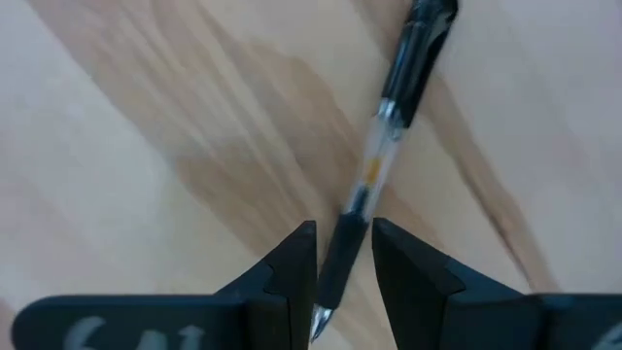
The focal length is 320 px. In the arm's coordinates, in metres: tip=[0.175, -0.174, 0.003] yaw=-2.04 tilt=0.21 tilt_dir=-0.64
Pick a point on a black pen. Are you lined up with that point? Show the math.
Black pen: at (415, 38)
Spot straight below the gripper: (338, 222)
Error right in the image ≈ 0.026 m
Error up in the image ≈ 0.067 m
Image right, in the arm's axes = (cos(yaw), sin(yaw)) = (cos(-2.04), sin(-2.04)) = (-0.452, -0.892)
Image up, in the arm's axes = (-sin(yaw), cos(yaw)) = (0.892, -0.452)
Move = error right · image right + error up · image up = 0.026 · (-0.452, -0.892) + 0.067 · (0.892, -0.452) = (0.048, -0.053) m
Target = tip + move = (0.175, -0.174) + (0.048, -0.053) = (0.223, -0.227) m
Distance to move = √(0.048² + (-0.053)²) = 0.072 m
Lined up (within 0.02 m)? 0.072 ≥ 0.02, so no
